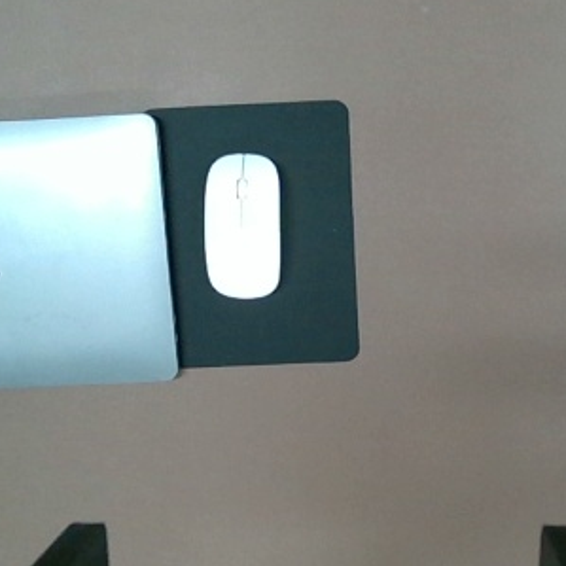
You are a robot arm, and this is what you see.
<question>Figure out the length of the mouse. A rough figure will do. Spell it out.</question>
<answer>one hundred twelve millimetres</answer>
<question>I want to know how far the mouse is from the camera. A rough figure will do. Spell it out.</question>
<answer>five hundred seventy-one millimetres</answer>
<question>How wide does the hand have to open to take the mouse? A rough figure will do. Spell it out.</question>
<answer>fifty-eight millimetres</answer>
